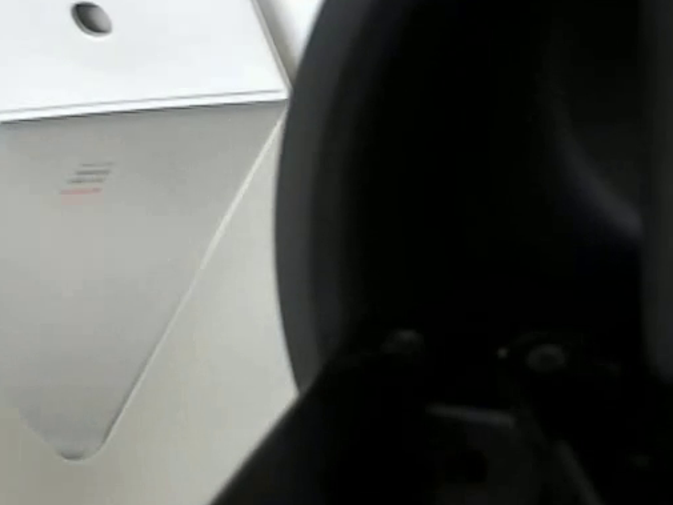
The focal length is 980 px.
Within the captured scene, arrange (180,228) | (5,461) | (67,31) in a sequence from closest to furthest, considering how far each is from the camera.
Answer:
(5,461) → (180,228) → (67,31)

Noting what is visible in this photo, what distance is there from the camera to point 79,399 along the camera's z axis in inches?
16.62

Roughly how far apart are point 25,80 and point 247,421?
237mm

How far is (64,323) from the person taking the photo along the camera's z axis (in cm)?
45.9

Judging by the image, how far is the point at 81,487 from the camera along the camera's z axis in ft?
1.272

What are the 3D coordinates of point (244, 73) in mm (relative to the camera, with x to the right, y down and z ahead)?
(-46, -94, 529)

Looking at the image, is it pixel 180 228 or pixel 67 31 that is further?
pixel 67 31

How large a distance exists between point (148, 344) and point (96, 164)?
147 mm

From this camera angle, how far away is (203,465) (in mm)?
453

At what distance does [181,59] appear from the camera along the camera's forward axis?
1.757 ft

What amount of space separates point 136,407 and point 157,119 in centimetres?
19.5

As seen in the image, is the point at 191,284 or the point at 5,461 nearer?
the point at 5,461

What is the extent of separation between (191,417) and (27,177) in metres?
0.184

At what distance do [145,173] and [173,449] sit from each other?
0.152 metres

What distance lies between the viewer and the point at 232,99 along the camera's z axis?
54.2 centimetres

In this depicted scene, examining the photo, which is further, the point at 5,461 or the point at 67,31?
the point at 67,31

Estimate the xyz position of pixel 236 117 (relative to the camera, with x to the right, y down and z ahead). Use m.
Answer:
(-0.051, -0.071, 0.534)

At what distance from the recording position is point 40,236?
0.512m

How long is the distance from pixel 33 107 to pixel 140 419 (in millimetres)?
245

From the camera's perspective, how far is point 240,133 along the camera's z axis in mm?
523

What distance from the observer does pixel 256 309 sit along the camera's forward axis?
0.484 m

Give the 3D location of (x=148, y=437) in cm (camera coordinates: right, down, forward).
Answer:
(-7.3, 7.4, 42.1)

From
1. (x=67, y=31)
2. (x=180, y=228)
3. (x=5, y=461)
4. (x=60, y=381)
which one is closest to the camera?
(x=5, y=461)
